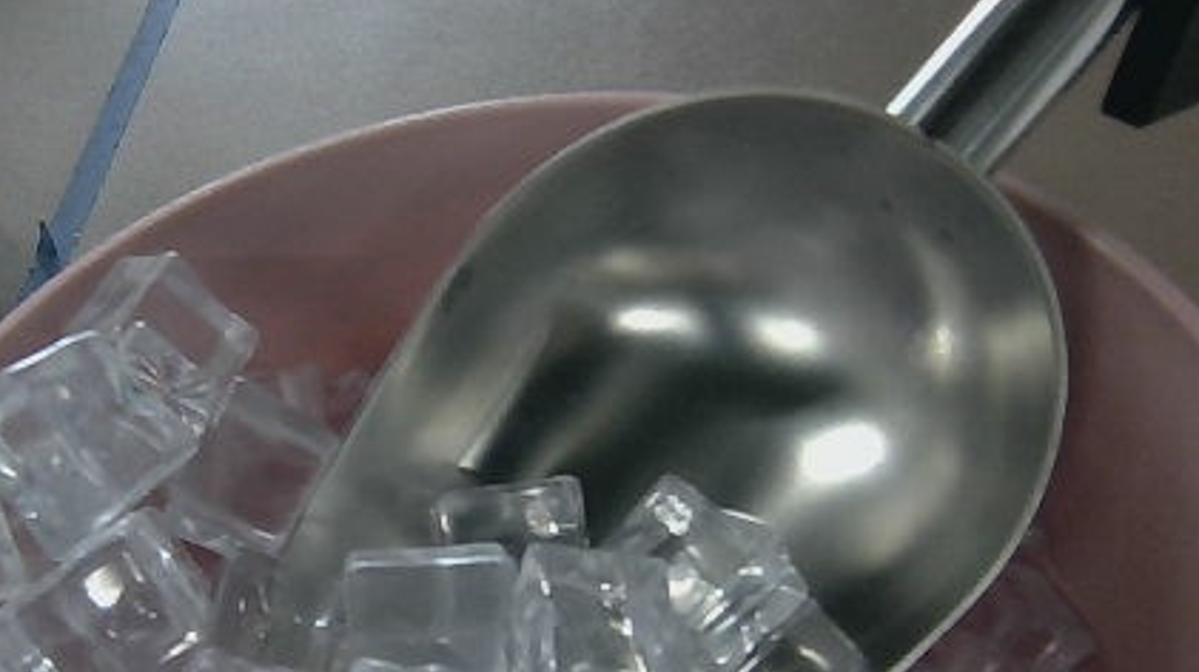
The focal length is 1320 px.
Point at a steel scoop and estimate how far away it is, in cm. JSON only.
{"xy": [781, 300], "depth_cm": 21.2}
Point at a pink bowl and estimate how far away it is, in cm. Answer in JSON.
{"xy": [1186, 525], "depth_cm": 21.0}
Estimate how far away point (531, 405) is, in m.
0.222
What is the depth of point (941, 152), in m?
0.195
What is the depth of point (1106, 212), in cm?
35.9
